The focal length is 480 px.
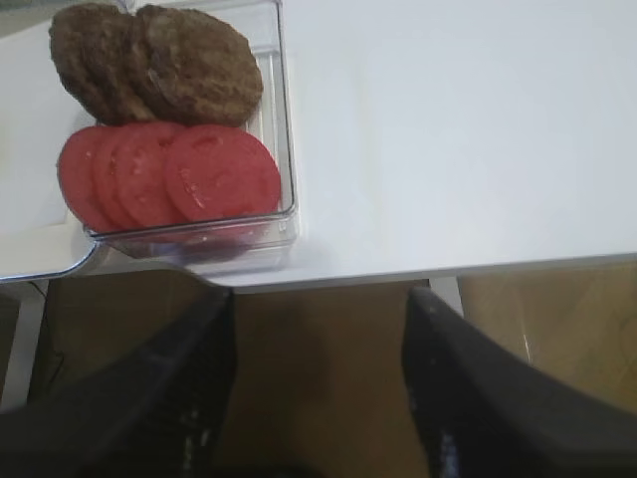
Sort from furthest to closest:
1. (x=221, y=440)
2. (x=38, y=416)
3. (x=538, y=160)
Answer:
(x=221, y=440)
(x=538, y=160)
(x=38, y=416)

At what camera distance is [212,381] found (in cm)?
10.1

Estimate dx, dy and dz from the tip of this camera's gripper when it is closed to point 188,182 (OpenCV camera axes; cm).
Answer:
(-8.6, -5.2, 19.6)

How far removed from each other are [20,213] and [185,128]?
0.476 feet

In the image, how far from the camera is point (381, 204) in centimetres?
34.4

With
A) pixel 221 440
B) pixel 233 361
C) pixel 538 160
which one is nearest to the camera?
pixel 233 361

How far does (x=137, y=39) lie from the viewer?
1.079 feet

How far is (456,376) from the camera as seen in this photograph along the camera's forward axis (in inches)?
3.21

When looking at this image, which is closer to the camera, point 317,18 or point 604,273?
point 317,18

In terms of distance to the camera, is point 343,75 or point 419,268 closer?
point 419,268

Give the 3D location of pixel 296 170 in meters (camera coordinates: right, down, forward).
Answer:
(-0.019, -0.039, 0.357)

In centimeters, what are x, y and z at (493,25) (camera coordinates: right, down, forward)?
(14.1, -16.3, 40.2)

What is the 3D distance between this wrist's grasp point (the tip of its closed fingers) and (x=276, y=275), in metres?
0.209

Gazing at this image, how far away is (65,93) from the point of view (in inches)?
16.17

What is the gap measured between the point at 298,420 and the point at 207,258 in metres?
0.830

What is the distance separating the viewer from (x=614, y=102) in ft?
1.189

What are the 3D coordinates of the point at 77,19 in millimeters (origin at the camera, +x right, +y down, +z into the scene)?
(-160, -134, 322)

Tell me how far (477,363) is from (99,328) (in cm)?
122.1

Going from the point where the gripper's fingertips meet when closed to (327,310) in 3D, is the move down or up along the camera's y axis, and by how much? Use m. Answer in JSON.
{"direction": "down", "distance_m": 0.180}

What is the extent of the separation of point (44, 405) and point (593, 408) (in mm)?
74

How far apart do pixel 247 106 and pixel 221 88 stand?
0.074ft

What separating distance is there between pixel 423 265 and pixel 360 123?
0.402 ft

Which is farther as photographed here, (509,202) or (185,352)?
(509,202)

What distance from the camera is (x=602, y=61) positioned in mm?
378

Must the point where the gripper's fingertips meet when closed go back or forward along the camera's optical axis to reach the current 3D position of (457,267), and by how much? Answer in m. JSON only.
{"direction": "forward", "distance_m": 0.199}

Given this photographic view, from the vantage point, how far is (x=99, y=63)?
316 millimetres

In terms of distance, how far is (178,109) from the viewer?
33.2 centimetres
